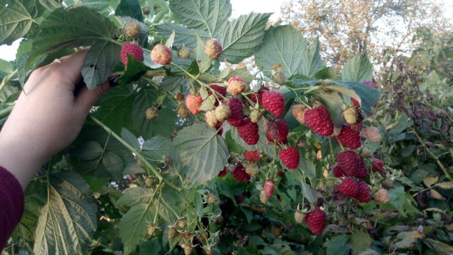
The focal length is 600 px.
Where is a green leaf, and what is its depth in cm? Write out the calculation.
Position in the image: (72, 30)
Endpoints: (35, 38), (113, 23)
Size in the image = sqrt((113 - 35)^2 + (38 - 23)^2) = 79 px
Physical size: about 6.7 cm
Depth = focal length * physical size / size in the image = 600 * 6.7 / 79 = 50.9 cm
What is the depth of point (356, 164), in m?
0.516
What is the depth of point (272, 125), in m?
0.493
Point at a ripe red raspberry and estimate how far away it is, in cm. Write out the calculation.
Position in the image: (319, 121)
Endpoints: (309, 109), (331, 134)
Size in the image = sqrt((331 - 309)^2 + (134 - 109)^2) = 33 px
Physical size: about 2.5 cm
Depth = focal length * physical size / size in the image = 600 * 2.5 / 33 = 45.5 cm
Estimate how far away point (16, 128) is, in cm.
52.3
